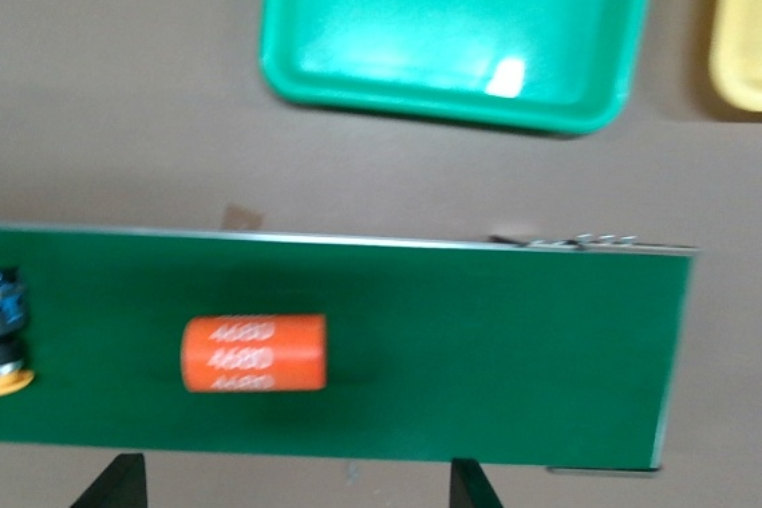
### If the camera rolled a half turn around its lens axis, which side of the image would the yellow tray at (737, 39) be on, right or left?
Left.

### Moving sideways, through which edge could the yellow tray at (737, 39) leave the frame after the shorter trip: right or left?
Right.

